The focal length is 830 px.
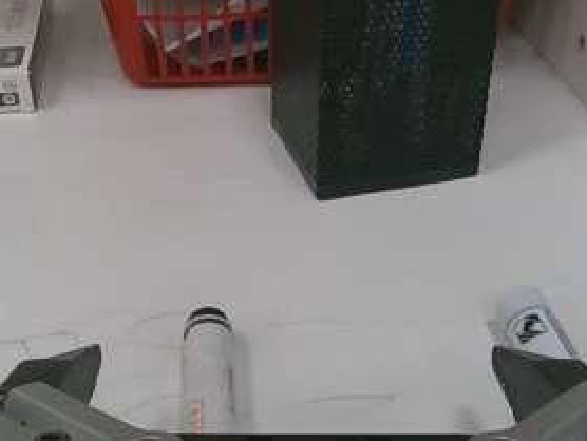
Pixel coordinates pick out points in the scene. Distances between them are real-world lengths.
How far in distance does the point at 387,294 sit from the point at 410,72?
0.286 ft

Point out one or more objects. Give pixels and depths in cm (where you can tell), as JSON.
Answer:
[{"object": "black mesh pen holder", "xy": [387, 36]}, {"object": "white pen", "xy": [207, 366], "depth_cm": 24.2}]

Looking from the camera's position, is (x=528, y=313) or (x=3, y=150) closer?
(x=528, y=313)

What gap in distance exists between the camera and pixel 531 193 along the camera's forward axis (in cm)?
34.0

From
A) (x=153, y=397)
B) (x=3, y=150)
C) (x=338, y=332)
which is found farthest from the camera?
(x=3, y=150)

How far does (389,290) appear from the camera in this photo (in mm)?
289

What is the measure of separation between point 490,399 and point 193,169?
0.544 feet

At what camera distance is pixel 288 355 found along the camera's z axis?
262 millimetres

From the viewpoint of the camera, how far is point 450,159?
0.343m

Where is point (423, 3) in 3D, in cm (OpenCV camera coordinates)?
(4.7, -8.0, 30.1)

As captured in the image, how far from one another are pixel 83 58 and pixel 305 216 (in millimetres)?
199

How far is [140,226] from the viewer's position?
1.050 ft

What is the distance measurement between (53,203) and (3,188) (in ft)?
0.089

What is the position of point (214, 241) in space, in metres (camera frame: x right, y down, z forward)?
(-0.030, 0.008, 0.312)

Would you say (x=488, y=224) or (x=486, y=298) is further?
(x=488, y=224)

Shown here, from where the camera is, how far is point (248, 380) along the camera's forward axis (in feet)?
0.828

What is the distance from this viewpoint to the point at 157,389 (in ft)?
0.817

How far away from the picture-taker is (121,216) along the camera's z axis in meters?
0.326
